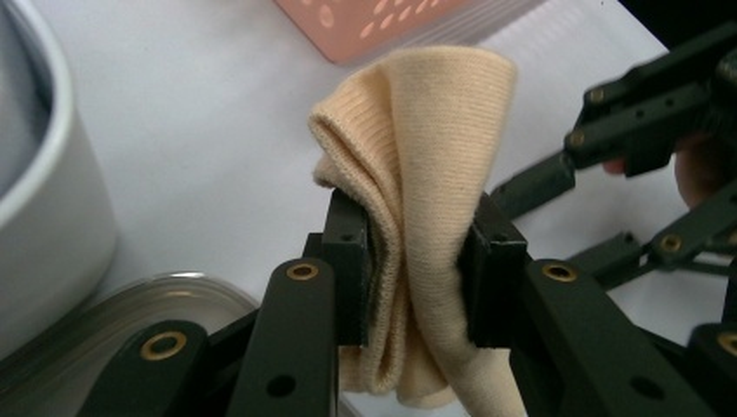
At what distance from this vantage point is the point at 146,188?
139mm

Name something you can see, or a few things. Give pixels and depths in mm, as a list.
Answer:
- sock (426,174): 80 mm
- basket (391,21): 195 mm

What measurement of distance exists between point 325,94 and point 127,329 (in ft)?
0.423

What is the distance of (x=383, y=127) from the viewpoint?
87 mm

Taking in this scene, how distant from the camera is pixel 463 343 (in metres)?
0.086

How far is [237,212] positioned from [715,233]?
0.165 m

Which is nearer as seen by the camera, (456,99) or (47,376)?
(456,99)

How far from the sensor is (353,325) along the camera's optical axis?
0.264ft

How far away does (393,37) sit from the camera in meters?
0.218

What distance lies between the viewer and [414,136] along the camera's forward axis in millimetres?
80

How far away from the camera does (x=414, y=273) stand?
0.086m

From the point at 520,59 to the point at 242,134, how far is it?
20.3cm

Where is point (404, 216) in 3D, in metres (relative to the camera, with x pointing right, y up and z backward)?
(0.008, -0.002, -0.087)

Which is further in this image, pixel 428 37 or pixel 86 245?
pixel 428 37

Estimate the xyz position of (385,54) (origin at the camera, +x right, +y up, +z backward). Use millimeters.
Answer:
(9, 87, -212)

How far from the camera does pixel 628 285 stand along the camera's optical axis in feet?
0.714

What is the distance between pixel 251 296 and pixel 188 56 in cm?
10.9
